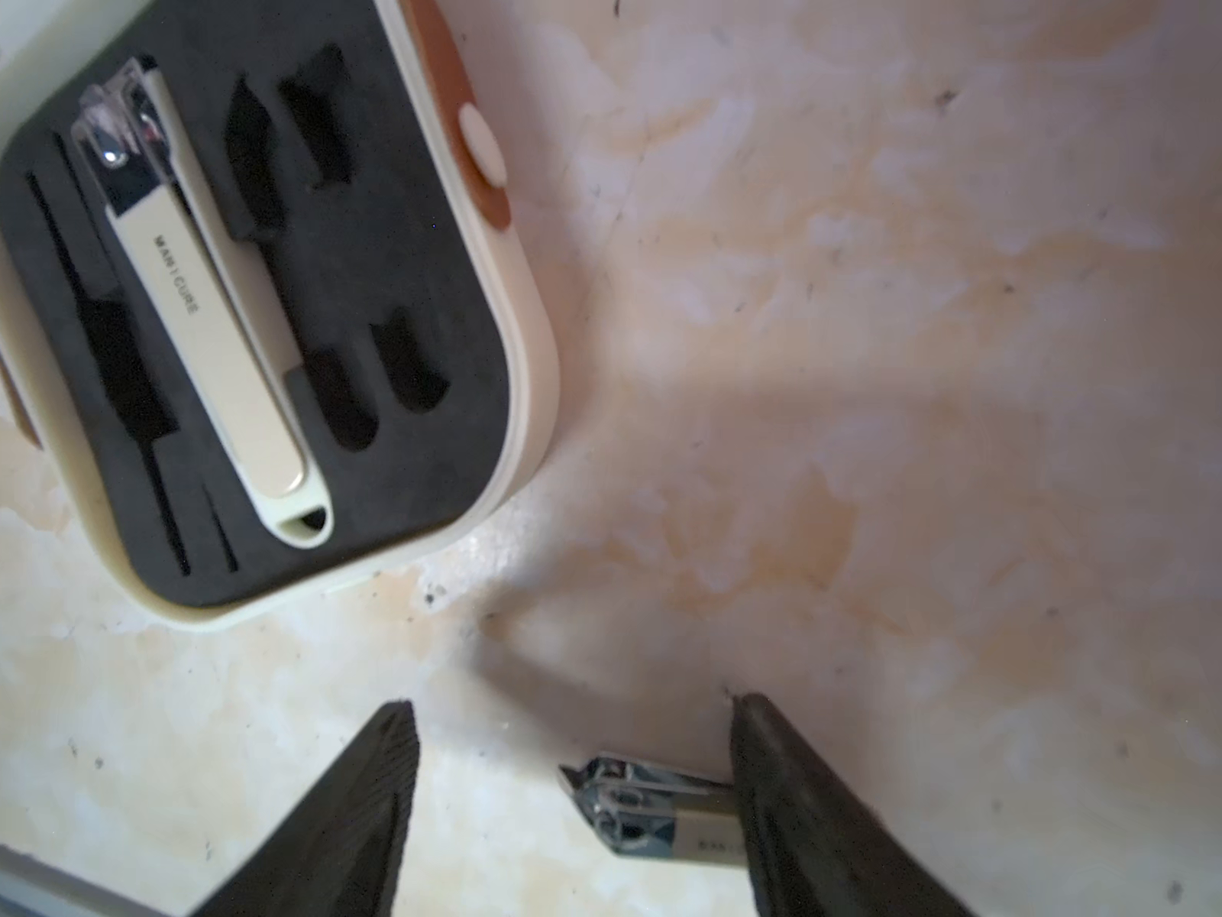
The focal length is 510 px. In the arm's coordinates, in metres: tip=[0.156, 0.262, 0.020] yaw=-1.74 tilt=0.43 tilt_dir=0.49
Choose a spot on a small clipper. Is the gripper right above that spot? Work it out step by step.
Small clipper: at (648, 811)
Where the gripper would land: (584, 703)
Offset right in the image ≈ 0.014 m
Offset up in the image ≈ -0.013 m
Image right, in the arm's axes = (cos(yaw), sin(yaw)) = (cos(-1.74), sin(-1.74)) = (-0.168, -0.986)
Image up, in the arm's axes = (-sin(yaw), cos(yaw)) = (0.986, -0.168)
Move = offset right × image right + offset up × image up = 0.014 × (-0.168, -0.986) + (-0.013) × (0.986, -0.168) = (-0.015, -0.012) m
Target = tip + move = (0.156, 0.262) + (-0.015, -0.012) = (0.141, 0.250) m
Distance to move = √((-0.015)² + (-0.012)²) = 0.019 m
Lined up (within 0.02 m)? 0.019 < 0.02, so yes
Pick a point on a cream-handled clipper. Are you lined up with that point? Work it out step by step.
Cream-handled clipper: at (205, 319)
Where the gripper would land: (584, 703)
Offset right in the image ≈ -0.070 m
Offset up in the image ≈ 0.072 m
Image right, in the arm's axes = (cos(yaw), sin(yaw)) = (cos(-1.74), sin(-1.74)) = (-0.168, -0.986)
Image up, in the arm's axes = (-sin(yaw), cos(yaw)) = (0.986, -0.168)
Move = offset right × image right + offset up × image up = -0.070 × (-0.168, -0.986) + 0.072 × (0.986, -0.168) = (0.083, 0.057) m
Target = tip + move = (0.156, 0.262) + (0.083, 0.057) = (0.239, 0.319) m
Distance to move = √(0.083² + 0.057²) = 0.101 m
Lined up (within 0.02 m)? 0.101 ≥ 0.02, so no
